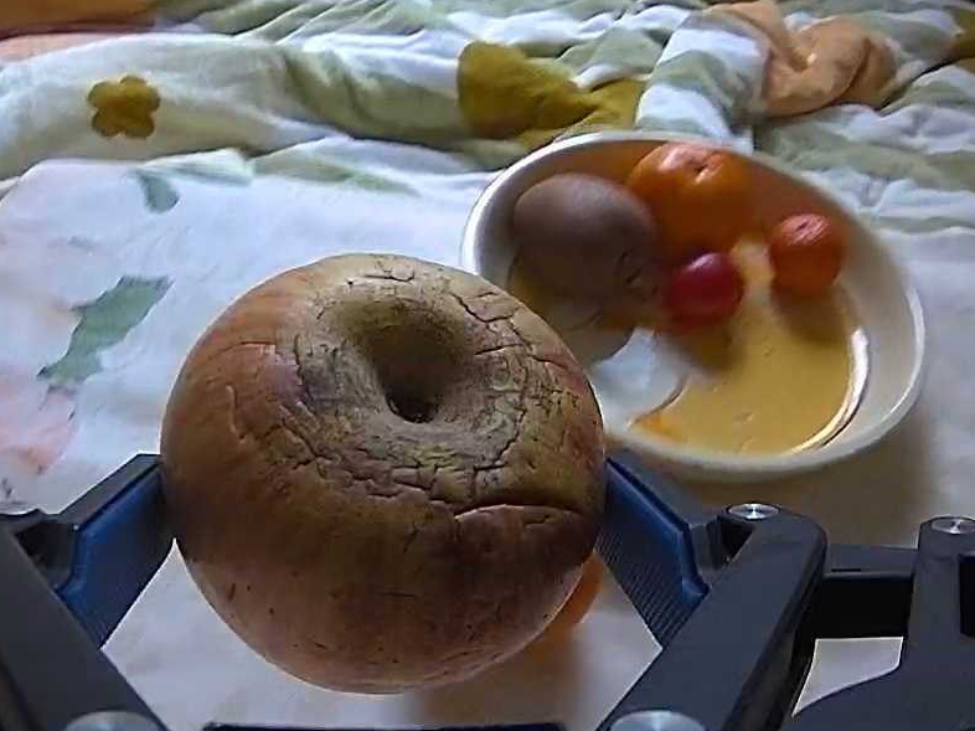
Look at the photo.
Determine the physical width of the cracked brown apple. Use millimetres. Just the number.
57

Given the cream yellow-centred bowl and the cracked brown apple, return the one farther from the camera.
cream yellow-centred bowl

Tell me the distance between the small red fruit at (705, 291) and the cream yellow-centred bowl at (891, 346). Use millimetres. Just the number.
84

